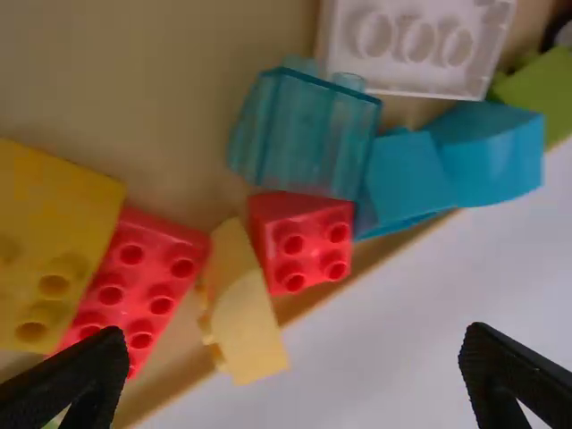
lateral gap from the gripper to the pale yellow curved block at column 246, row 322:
Left 1.6 centimetres
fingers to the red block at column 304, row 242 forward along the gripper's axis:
3.3 centimetres
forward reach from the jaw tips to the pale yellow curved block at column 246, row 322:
1.7 centimetres
